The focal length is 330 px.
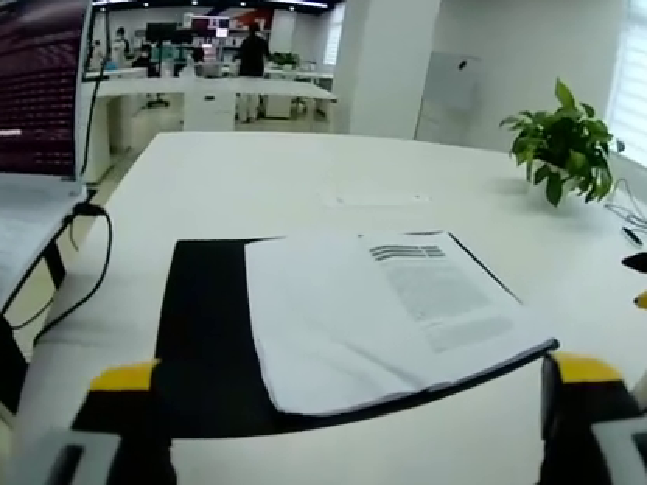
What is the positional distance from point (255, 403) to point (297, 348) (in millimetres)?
79

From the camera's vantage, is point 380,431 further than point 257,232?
No

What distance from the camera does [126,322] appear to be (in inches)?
12.80

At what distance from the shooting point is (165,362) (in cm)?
29.3

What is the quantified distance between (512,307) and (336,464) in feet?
1.070

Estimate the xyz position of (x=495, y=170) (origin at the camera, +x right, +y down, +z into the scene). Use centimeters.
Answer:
(64.7, -26.7, 109.3)

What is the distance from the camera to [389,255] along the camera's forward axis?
495 millimetres

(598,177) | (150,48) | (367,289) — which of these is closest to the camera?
(367,289)

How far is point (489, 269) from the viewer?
0.502 meters

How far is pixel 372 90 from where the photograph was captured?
2.704m

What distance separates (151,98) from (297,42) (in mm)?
3472

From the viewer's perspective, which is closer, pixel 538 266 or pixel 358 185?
pixel 538 266

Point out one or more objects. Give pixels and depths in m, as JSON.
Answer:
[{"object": "potted plant", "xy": [570, 145], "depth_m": 0.713}, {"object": "folder", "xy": [204, 339], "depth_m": 0.330}]

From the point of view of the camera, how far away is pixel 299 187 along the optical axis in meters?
0.712

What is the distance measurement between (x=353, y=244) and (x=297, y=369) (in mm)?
250

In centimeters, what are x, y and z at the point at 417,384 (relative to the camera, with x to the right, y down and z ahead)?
(9.1, 14.5, 29.9)

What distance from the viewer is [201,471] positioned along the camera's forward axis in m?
0.205

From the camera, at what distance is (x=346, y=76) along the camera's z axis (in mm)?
2795
